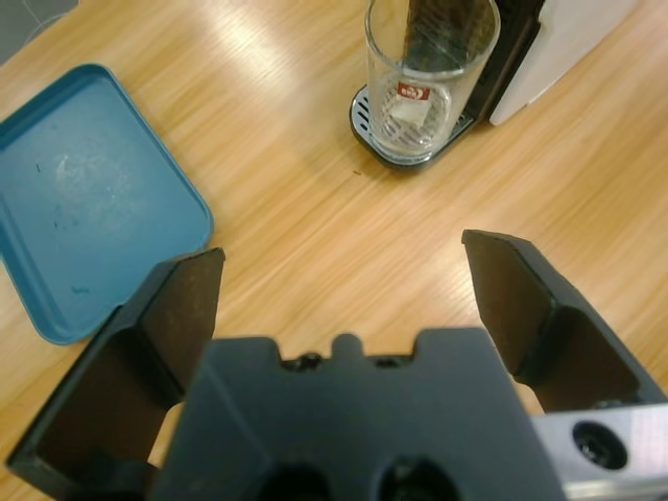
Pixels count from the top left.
Estimate how far from the lens pixel <37, 26> is. (Unit: cm) A rough figure will do.
133 centimeters
Estimate how far from the lens pixel <619, 175> is. (Unit: cm) A rough figure will do.
25 centimeters
Estimate how far from the lens pixel <41, 97> is. (Unit: cm) A rough figure will do.
29 centimeters
Estimate how far from the lens pixel <247, 143> is. (Unit: cm) A rough figure will do.
28 centimeters
Estimate how far from the lens pixel <612, 370> is. (Unit: cm) A rough figure will do.
6 centimeters
Estimate how far from the lens pixel <197, 174> is. (Unit: cm) A rough figure will do.
28 centimeters
Is pixel <50, 79> less than 69 centimeters away from where the picture was taken?
yes
Find the real distance, not the image one, between pixel <50, 79> and pixel <247, 143>. (Unit: cm) A rough figure will do.
23 centimeters
